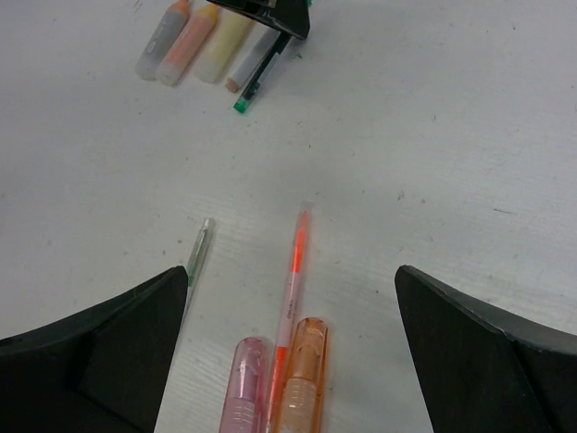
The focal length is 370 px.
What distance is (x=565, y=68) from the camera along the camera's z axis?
24.6cm

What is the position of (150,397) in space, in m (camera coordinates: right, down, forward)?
(-0.043, 0.056, 0.112)

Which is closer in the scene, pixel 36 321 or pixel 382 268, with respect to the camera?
pixel 382 268

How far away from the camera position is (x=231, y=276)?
265mm

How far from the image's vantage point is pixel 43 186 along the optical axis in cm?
35.3

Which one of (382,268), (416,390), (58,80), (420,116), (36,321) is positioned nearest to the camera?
(416,390)

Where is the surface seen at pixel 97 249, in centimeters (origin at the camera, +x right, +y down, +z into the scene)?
(-16.1, 2.8, 30.8)

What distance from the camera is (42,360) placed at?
6.5 cm

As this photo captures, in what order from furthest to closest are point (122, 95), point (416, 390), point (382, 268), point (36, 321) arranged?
1. point (122, 95)
2. point (36, 321)
3. point (382, 268)
4. point (416, 390)

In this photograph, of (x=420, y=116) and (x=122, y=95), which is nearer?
(x=420, y=116)

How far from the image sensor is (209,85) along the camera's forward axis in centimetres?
33.5

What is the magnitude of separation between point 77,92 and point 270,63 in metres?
0.22

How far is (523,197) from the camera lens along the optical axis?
0.23 metres

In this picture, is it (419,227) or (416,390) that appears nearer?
(416,390)

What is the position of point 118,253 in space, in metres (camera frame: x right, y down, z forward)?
(-0.141, 0.031, 0.300)

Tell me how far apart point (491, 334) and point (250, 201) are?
0.22 metres

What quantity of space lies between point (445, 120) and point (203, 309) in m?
0.22

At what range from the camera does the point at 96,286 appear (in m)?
0.30

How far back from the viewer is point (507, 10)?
274 millimetres

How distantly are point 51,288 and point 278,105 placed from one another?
0.809ft

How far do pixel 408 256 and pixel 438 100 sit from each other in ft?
0.39

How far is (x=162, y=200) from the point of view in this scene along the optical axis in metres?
0.31

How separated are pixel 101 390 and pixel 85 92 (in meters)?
0.38
